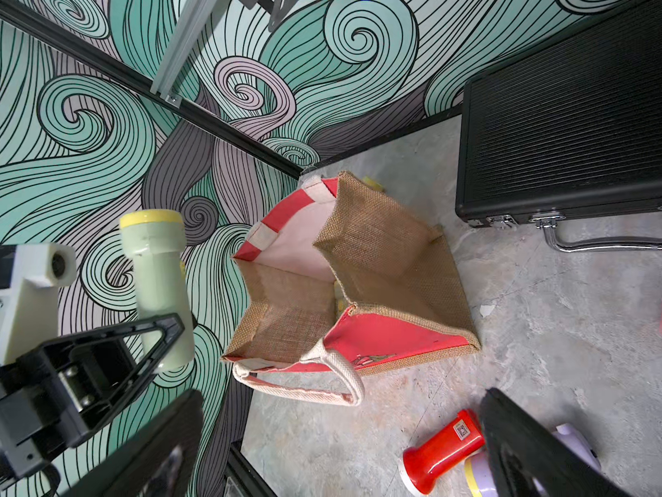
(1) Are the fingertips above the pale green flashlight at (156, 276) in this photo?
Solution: no
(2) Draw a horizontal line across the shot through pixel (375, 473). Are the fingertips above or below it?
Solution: above
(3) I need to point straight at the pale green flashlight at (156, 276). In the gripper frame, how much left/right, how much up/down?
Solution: 15 centimetres left / 4 centimetres down
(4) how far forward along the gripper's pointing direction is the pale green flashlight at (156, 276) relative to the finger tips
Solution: 13 centimetres
